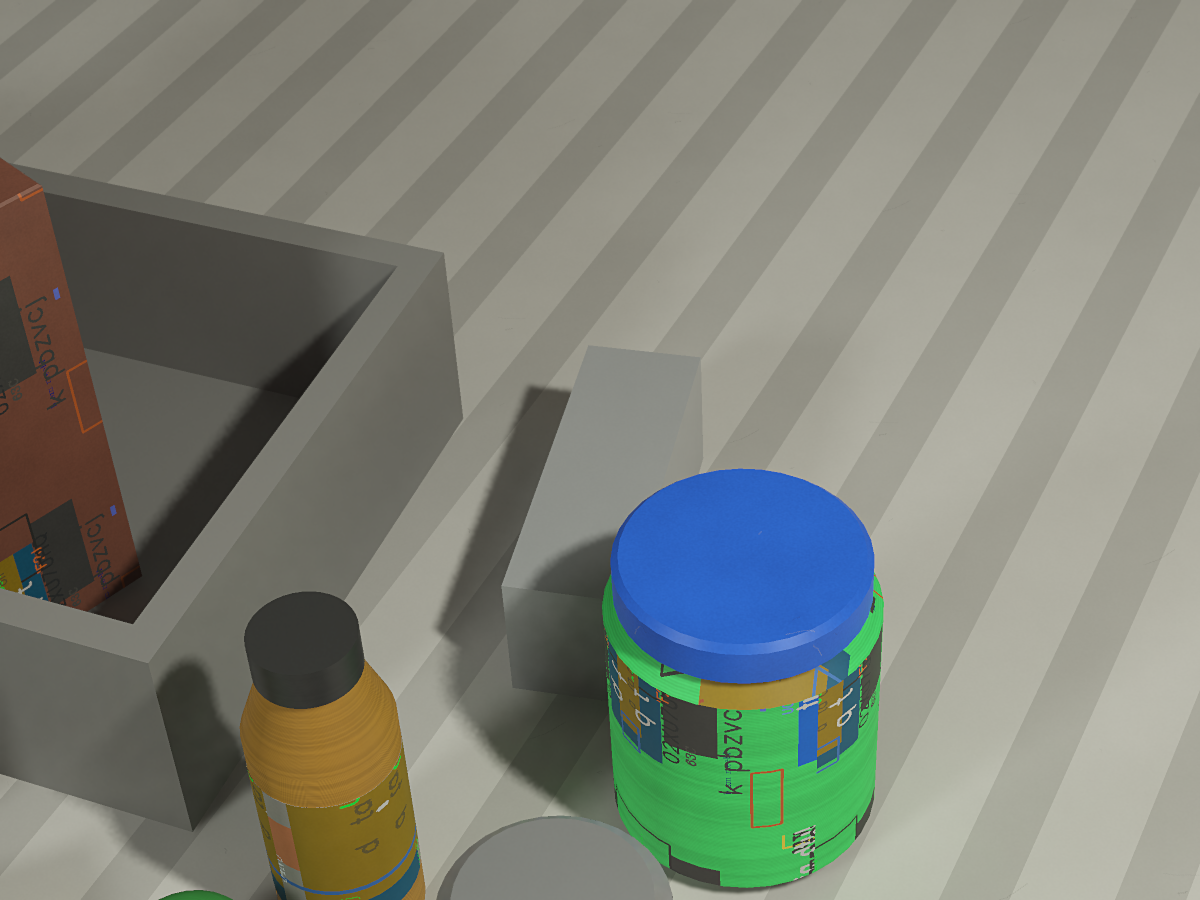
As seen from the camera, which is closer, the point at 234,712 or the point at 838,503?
the point at 838,503

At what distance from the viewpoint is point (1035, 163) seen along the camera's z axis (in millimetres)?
927

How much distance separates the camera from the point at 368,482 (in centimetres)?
75.8

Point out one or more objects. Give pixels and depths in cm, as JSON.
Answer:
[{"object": "block", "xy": [584, 505], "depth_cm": 72.2}, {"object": "bottle", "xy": [326, 757], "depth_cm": 60.0}]

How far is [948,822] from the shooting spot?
0.68 m

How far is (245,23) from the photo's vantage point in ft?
3.40

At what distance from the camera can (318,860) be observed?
2.049 ft

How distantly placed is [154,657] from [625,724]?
13.4 centimetres

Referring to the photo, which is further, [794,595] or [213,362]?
[213,362]

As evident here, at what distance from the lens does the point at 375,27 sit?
3.376 ft

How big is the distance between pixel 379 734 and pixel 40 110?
48.0cm

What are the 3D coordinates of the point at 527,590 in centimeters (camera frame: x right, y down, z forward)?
(-2.2, 4.3, 69.6)

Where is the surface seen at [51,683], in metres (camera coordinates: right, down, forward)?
(-0.160, 0.068, 0.666)

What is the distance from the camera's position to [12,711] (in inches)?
26.94

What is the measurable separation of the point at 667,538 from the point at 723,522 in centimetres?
1.7

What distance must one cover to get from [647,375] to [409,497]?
0.10 metres

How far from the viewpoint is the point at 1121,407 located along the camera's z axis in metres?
0.81

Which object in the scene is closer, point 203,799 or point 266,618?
point 266,618
